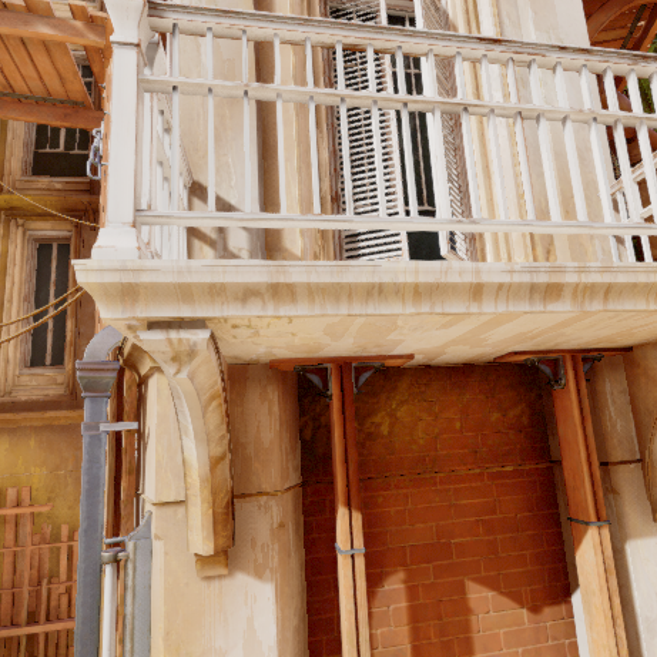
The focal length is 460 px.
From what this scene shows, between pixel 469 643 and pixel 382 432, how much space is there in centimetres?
144

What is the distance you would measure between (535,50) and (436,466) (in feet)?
7.93

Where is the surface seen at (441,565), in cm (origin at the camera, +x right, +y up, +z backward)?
(74, -155, -289)

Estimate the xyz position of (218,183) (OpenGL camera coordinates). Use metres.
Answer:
(-0.71, 0.94, -3.08)

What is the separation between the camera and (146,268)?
5.07ft

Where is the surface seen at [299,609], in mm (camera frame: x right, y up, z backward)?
(-162, -1646, -2608)

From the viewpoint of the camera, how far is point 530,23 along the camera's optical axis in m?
3.79

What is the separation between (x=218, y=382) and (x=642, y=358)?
262 centimetres

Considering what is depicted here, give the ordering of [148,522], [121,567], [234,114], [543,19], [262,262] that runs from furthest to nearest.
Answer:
[543,19]
[234,114]
[121,567]
[148,522]
[262,262]

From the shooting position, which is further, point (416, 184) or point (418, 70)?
point (418, 70)

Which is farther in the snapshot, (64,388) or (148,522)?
(64,388)

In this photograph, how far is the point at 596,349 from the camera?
2.78 meters

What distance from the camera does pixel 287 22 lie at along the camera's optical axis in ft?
6.33

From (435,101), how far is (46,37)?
22.9 feet

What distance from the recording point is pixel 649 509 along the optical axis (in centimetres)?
276

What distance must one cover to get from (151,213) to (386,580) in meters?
2.53

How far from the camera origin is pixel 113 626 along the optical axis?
2.33 m

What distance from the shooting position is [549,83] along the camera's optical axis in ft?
12.0

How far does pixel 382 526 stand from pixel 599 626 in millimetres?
1351

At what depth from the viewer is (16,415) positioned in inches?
283

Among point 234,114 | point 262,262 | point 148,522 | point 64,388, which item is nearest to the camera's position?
point 262,262

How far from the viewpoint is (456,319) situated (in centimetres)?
185

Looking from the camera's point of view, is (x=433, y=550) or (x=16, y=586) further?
(x=16, y=586)
